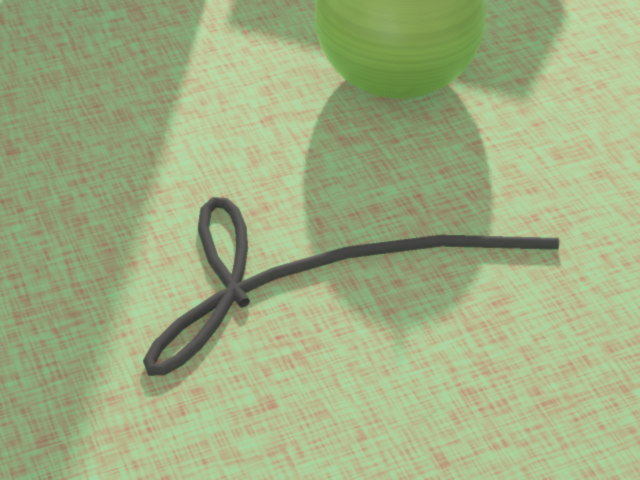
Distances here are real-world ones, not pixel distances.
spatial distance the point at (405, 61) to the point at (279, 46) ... 8.5 cm
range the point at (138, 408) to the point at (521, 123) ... 21.8 cm
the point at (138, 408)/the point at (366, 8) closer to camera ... the point at (138, 408)
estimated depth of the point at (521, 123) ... 63.2 cm
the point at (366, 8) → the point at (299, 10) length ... 9.7 cm
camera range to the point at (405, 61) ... 60.4 cm
